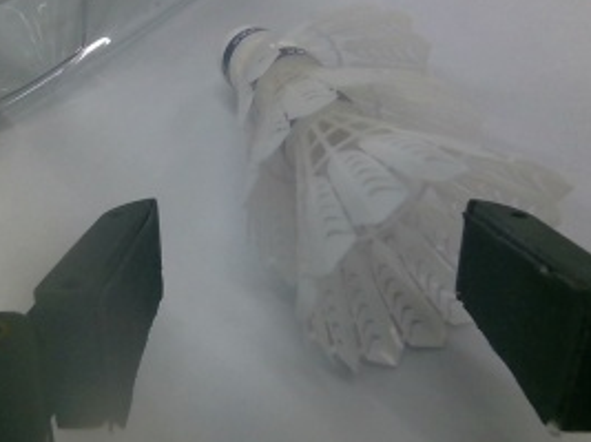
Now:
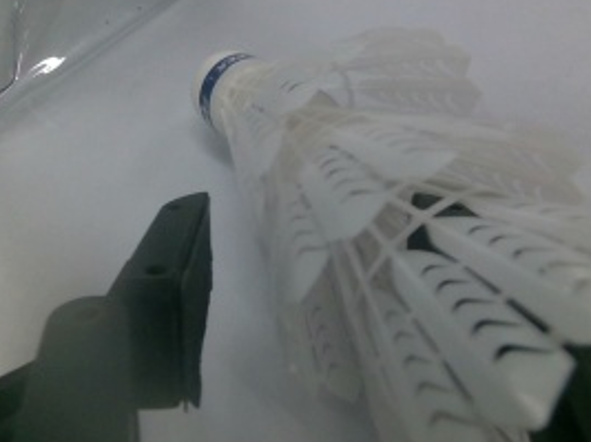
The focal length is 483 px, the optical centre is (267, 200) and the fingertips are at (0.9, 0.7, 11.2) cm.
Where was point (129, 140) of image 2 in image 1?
[169, 98]
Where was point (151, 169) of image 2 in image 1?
[184, 121]
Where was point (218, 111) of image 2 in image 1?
[234, 76]
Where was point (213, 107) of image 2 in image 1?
[231, 72]
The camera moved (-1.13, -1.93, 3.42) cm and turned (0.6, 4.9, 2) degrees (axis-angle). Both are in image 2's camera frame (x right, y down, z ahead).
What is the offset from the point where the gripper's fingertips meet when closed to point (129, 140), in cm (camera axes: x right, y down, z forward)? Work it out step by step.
Same point in image 1: (169, 98)
Lens distortion: small
With the camera's turn undone = (169, 98) rotated by (-0.6, -4.9, -2) degrees = (122, 105)
Parallax in y = 105 - 140 = -35 px
Pixels from centre = 105 - 200 = -95 px
Depth = (focal length · move down - pixels from centre · move ahead) / parallax = (483 · (-1.93) - (-95) · 3.42) / (-35) = (-932.19 - (-324.9)) / (-35) = -607.29 / (-35) = 17.4 cm
Right of the camera = (x - centre x) · depth / focal length = (129 - 267) · 17.4 / 483 = -5.0 cm
Down from the camera = (y - centre y) · depth / focal length = (140 - 200) · 17.4 / 483 = -2.2 cm
Offset = (right, down, depth) - fingertips = (-5.0, -2.2, 17.4) - (0.9, 0.7, 11.2) = (-5.9, -2.9, 6.2) cm
Would the fingertips close on that exact spot? no
